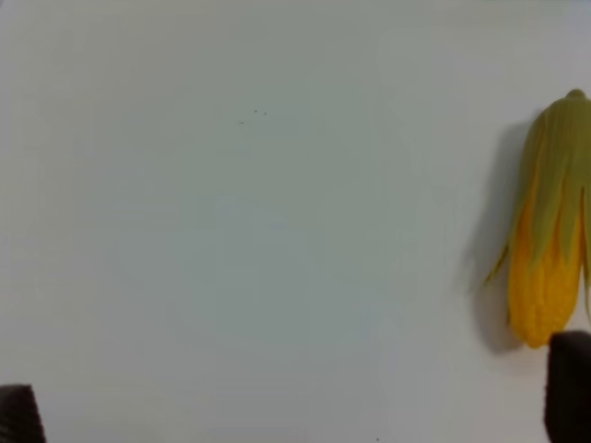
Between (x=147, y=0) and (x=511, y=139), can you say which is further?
(x=147, y=0)

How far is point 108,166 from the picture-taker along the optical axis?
1.678 feet

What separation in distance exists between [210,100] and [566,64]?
28.7 centimetres

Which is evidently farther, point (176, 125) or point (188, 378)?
point (176, 125)

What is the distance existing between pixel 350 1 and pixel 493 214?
10.68 inches

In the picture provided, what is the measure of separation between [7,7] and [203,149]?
0.294m

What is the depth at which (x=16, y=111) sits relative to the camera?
1.835 feet

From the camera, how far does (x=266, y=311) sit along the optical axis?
422 mm

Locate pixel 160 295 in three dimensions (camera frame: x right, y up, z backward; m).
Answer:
(-0.086, -0.047, -0.434)

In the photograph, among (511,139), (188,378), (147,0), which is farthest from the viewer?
(147,0)

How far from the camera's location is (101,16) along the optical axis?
638 millimetres

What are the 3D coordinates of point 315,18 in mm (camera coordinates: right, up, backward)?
(18, 183, -613)

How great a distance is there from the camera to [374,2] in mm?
621

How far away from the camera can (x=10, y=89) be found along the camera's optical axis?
0.579 metres

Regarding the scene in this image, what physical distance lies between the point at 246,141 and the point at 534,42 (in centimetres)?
25.6

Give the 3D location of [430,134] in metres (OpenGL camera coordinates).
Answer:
(0.100, 0.065, -0.510)

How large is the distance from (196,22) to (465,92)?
0.828 ft

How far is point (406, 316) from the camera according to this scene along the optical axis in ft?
1.353

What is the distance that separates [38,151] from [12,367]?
18.6 centimetres

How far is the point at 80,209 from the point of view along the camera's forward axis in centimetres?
48.6

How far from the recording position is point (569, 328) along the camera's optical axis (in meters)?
0.402

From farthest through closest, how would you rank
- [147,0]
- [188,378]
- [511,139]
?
[147,0]
[511,139]
[188,378]

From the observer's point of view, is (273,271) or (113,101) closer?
(273,271)
